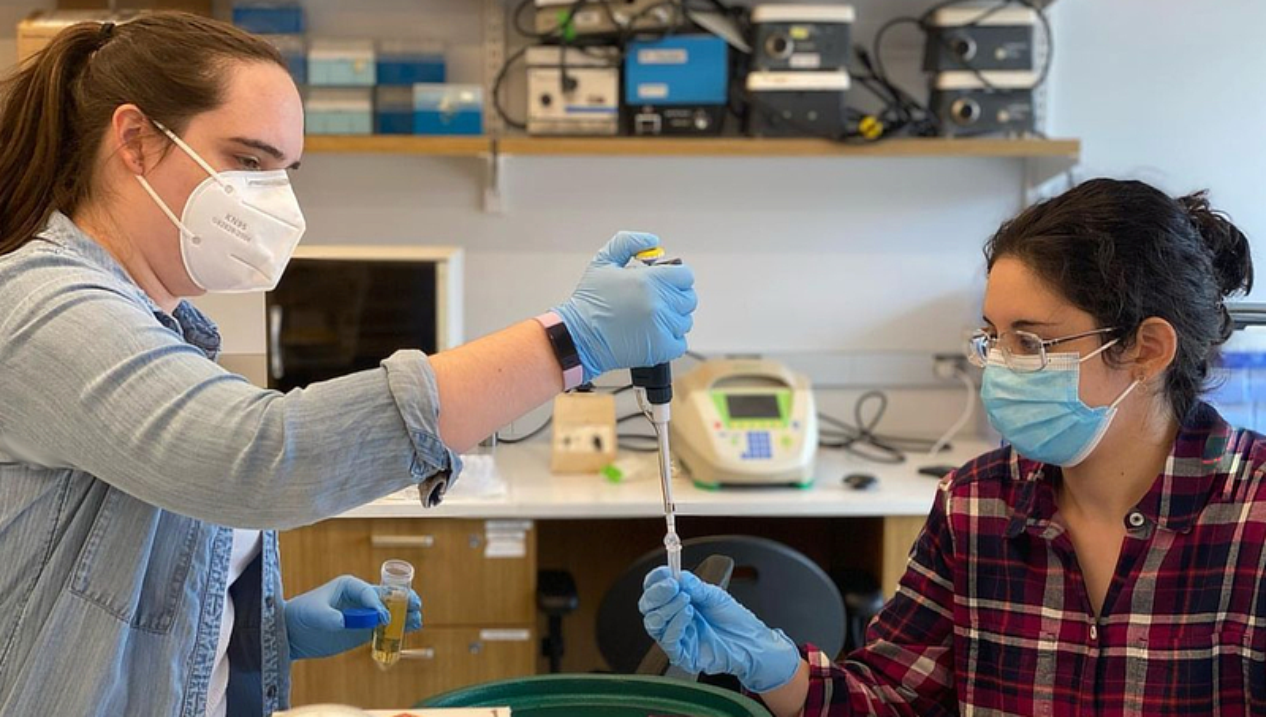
distance camera the blue surgical face mask
Report lengths in feet. Roughly is fine.
6
Compare the depth of the eyeglasses and the gray equipment box @ (983, 103). Which is farther?
gray equipment box
dist the gray equipment box @ (983, 103) to the glass vial with yellow liquid @ (397, 613)? Report lengths in feet. Roughly is fine.
6
Please tell me the depth of the blue nitrile glove @ (714, 632) as seen from the camera. Report lengths in feet. Roughly is fine.
6
